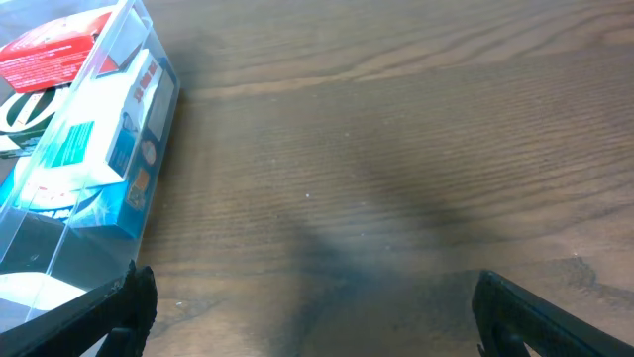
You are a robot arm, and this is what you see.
Forward distance along the tool axis, fingertips to the red box at pixel (43, 58), in inches? Roughly is fine. 7
Which vertical way does the arm shift, in its camera's picture, to aim straight at the red box at pixel (43, 58)? up
Say whether the arm needs to shift left or right to align with the red box at pixel (43, 58). left
